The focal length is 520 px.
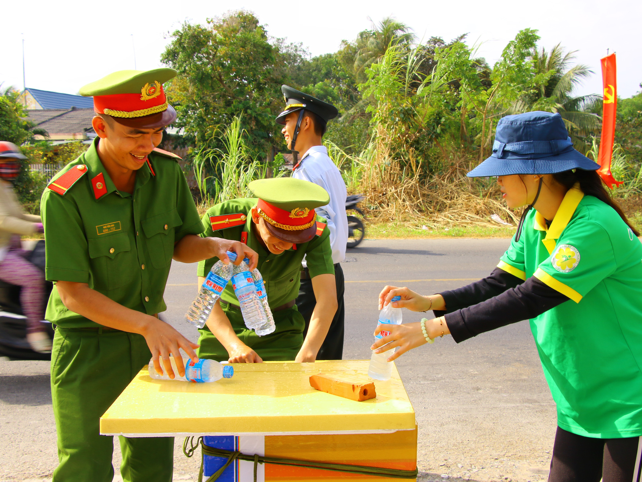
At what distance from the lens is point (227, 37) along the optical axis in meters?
16.1

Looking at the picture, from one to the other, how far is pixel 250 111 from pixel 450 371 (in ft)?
43.5

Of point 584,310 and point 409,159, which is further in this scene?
point 409,159

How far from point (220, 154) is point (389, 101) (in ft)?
16.2

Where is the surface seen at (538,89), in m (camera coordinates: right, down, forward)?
(9.33, -6.51, 21.98)

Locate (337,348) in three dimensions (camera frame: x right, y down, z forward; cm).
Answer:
(10, 64, 310)

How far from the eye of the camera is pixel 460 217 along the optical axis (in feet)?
44.1

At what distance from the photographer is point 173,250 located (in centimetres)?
227

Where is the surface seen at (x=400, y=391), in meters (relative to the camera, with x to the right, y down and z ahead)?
(0.27, 0.50, 1.73)

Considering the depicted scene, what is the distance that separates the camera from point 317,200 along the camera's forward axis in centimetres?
221

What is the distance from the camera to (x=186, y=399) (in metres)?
1.65

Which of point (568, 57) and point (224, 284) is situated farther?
point (568, 57)

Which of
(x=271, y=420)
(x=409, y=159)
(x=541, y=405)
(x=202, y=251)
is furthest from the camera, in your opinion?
(x=409, y=159)

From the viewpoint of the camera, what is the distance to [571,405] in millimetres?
1796

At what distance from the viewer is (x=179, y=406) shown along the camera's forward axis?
62.4 inches

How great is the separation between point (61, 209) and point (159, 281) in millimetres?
497

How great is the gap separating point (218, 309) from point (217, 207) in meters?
0.49

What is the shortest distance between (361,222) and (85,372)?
806cm

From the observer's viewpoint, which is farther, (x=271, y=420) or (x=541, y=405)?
(x=541, y=405)

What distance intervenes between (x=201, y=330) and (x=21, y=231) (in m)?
2.34

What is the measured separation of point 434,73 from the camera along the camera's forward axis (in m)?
14.2

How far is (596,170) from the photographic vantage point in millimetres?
1794

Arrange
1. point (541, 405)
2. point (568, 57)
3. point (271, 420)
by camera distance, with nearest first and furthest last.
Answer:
point (271, 420) → point (541, 405) → point (568, 57)
